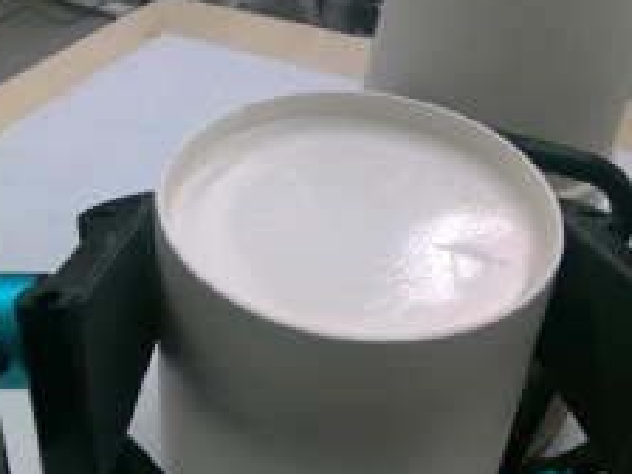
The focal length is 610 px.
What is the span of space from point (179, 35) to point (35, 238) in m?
0.28

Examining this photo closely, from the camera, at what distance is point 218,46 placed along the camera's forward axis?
1.521 feet

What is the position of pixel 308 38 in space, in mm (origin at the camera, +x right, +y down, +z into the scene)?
(-7, -169, 520)

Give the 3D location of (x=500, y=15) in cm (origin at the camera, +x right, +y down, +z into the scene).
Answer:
(3.9, -4.7, 13.2)

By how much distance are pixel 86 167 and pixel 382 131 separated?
0.27 metres

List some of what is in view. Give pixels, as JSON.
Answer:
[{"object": "cups", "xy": [351, 303]}]

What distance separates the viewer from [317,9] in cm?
201.1

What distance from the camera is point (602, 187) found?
13.6 centimetres

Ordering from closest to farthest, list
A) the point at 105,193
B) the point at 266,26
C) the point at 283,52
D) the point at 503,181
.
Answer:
the point at 503,181 → the point at 105,193 → the point at 283,52 → the point at 266,26

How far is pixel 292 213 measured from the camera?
90 millimetres

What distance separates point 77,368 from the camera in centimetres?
7.0

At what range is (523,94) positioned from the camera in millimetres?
137

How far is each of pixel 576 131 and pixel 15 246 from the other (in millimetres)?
250

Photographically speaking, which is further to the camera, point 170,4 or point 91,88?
point 170,4

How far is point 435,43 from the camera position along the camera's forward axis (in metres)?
0.14

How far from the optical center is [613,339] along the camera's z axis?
81mm

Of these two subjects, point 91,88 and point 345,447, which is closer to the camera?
point 345,447

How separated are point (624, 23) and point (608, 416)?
0.09m
